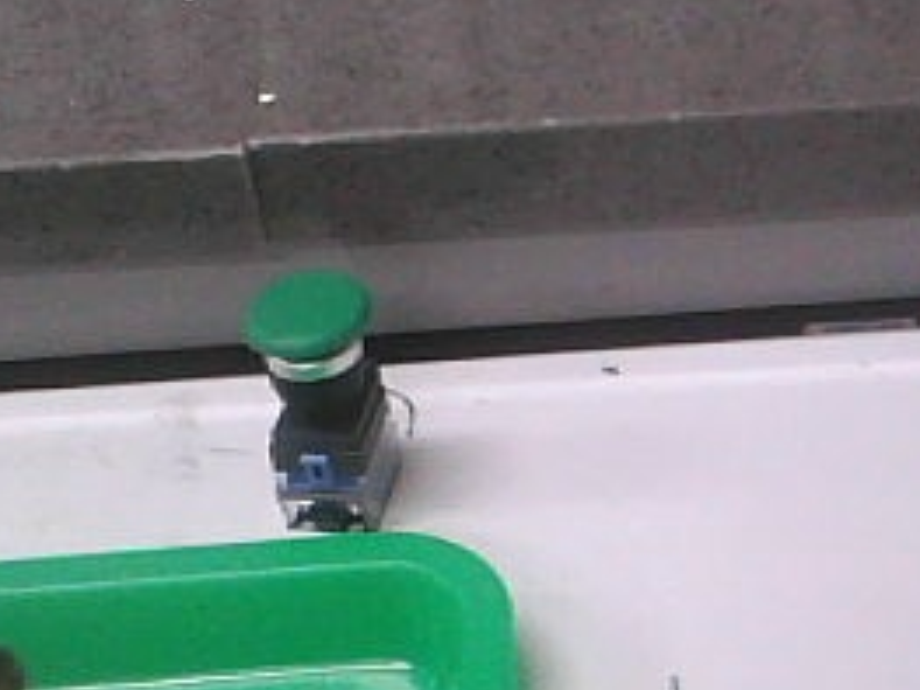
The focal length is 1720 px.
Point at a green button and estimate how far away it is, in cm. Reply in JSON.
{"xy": [313, 313], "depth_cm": 49.6}
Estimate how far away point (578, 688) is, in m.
0.470
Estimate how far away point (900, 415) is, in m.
0.553
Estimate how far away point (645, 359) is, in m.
0.585
